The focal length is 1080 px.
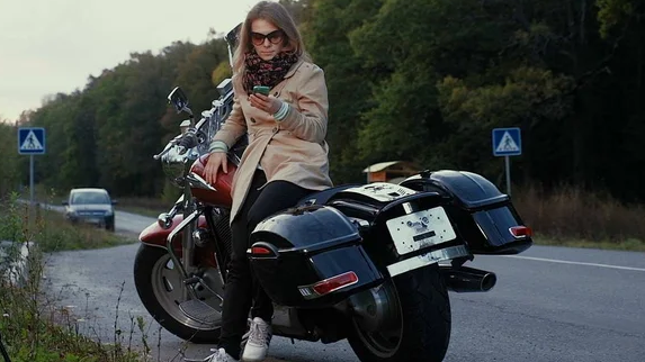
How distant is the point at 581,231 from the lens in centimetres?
2403

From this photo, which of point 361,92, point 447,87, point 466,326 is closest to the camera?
point 466,326

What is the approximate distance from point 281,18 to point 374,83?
45.9 metres

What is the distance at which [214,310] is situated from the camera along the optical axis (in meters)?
6.23

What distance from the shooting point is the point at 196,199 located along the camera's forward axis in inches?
234

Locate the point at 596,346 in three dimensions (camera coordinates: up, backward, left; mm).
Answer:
(-1034, -6711, -1703)

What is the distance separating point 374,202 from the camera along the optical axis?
4641mm

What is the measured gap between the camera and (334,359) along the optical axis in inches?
243

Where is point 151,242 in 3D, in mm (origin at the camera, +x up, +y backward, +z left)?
(-369, -6485, 1029)

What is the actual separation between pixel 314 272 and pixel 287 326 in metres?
0.98

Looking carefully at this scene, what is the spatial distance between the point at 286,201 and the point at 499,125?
114 ft

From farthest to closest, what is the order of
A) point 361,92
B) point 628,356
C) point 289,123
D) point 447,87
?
point 361,92
point 447,87
point 628,356
point 289,123

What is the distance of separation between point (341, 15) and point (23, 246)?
150 feet

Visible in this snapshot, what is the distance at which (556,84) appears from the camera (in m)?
38.8

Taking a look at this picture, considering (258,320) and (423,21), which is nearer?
(258,320)

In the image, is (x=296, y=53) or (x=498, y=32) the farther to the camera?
(x=498, y=32)

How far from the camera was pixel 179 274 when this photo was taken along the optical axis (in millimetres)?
6509

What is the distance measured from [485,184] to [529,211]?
21.2 meters

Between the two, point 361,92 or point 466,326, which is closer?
point 466,326

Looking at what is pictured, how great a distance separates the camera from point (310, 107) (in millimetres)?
5113

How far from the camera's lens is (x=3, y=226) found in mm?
7482

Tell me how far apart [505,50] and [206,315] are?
36.8 metres

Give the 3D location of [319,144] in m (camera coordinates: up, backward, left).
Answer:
(0.17, -5.13, 0.02)
